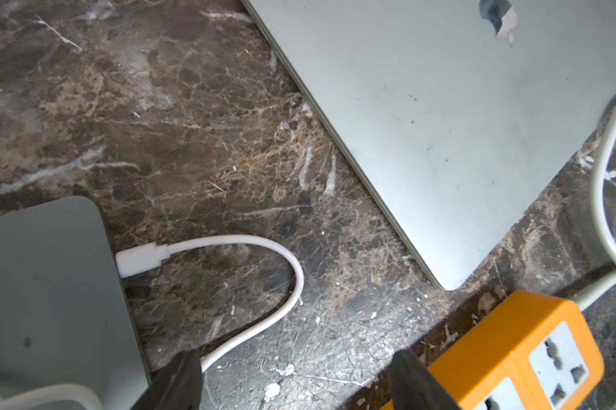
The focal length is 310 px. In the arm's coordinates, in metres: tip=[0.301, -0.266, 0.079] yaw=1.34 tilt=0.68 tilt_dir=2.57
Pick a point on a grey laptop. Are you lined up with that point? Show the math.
Grey laptop: at (458, 116)
Going straight down, the gripper lands at: (259, 320)
Error right in the picture ≈ 0.123 m
Error up in the picture ≈ 0.111 m
Picture right, in the arm's axes = (cos(yaw), sin(yaw)) = (cos(1.34), sin(1.34)) = (0.229, 0.973)
Picture up, in the arm's axes = (-sin(yaw), cos(yaw)) = (-0.973, 0.229)
Move = error right * picture right + error up * picture up = 0.123 * (0.229, 0.973) + 0.111 * (-0.973, 0.229) = (-0.080, 0.145) m
Target = tip + move = (0.301, -0.266) + (-0.080, 0.145) = (0.221, -0.121) m
Length of the move = sqrt((-0.080)^2 + 0.145^2) = 0.166 m
Lined up (within 0.02 m)? 0.166 >= 0.02, so no
